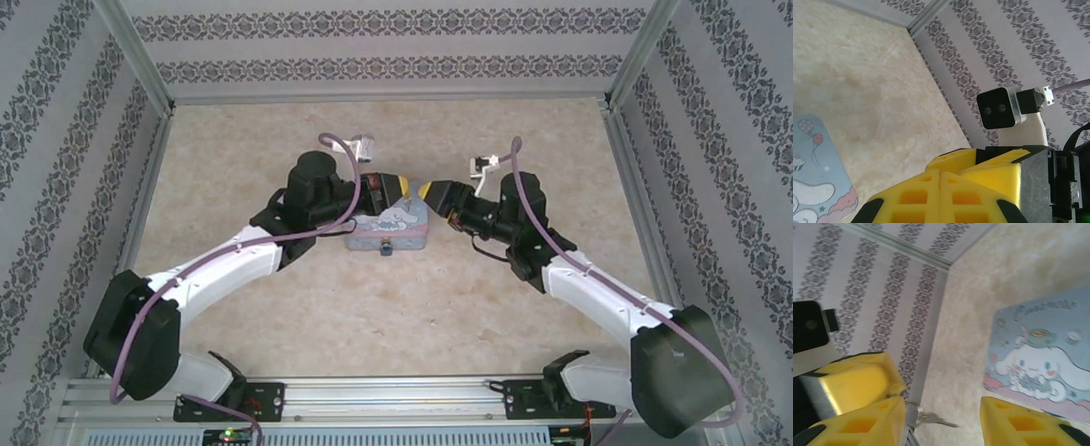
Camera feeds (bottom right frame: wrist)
The range from the camera to the surface at column 981, row 366 is 423 millimeters.
The estimated depth of the surface at column 991, row 244 from the camera is 518 millimeters.
The distance separating the surface at column 1035, row 295 and the surface at column 981, row 366 is roughly 188 millimeters.
Between the surface at column 1035, row 295 and the surface at column 992, row 422, the one lying at greater depth is the surface at column 1035, row 295.
Measured from the camera, the closer of the surface at column 837, row 248 and the surface at column 1070, row 303 is the surface at column 1070, row 303.
The surface at column 992, row 422 lies at a distance from the surface at column 1070, row 303 of about 175 millimeters.
The camera is separated from the surface at column 834, row 301 by 669 millimeters.
